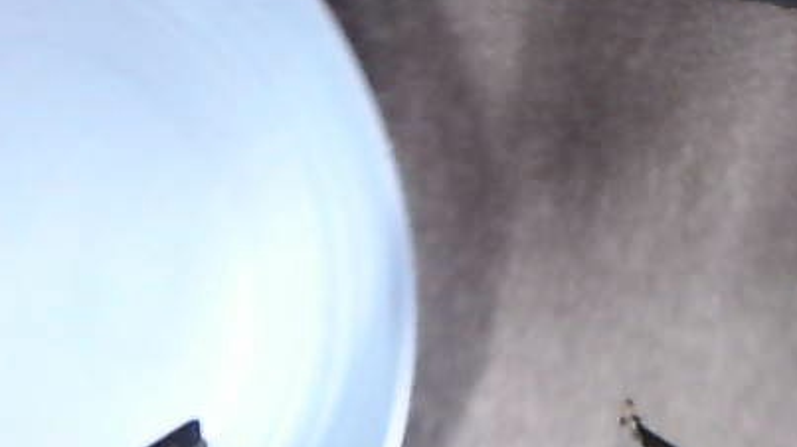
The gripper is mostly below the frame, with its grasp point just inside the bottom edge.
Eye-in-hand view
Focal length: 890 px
what's the in-plane offset to the blue plate near (20, 236) from the tool tip's line
Report lengths in mm. Use a full sentence.
=> The end effector points straight at the blue plate near (20, 236) after shifting 89 mm to the left and 6 mm up.
how far is the blue plate near (20, 236) in front of gripper along the direction its pointing
Report lengths in mm. Use a full sentence.
=> The fingertips would come level with the blue plate near (20, 236) after a forward move of 80 mm.
